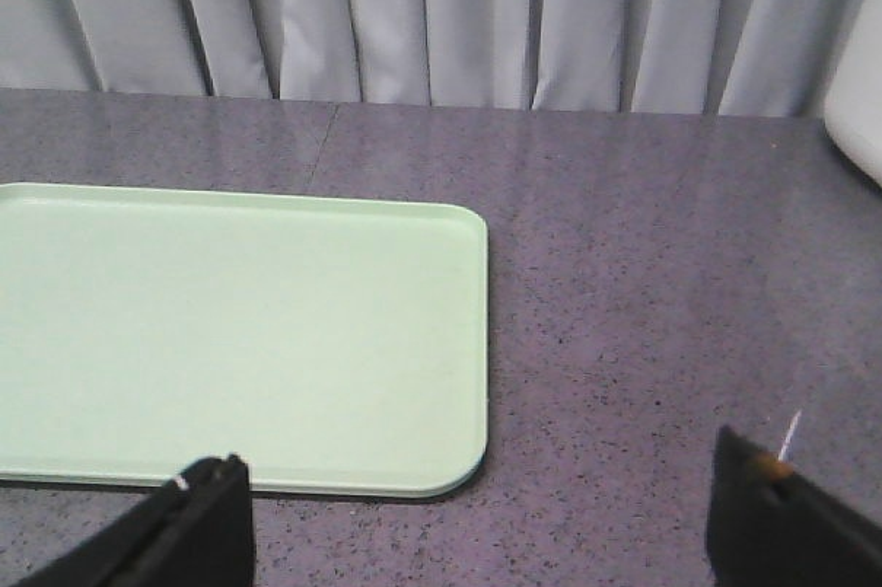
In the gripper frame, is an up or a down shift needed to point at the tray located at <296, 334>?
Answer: It's down in the gripper's frame.
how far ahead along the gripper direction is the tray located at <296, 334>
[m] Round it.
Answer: The tray located at <296, 334>: 0.29m.
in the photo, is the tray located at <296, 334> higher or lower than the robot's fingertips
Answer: In the photo, the tray located at <296, 334> appears higher than the robot's fingertips.
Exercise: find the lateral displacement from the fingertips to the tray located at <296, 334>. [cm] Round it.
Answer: Probably 10cm left.
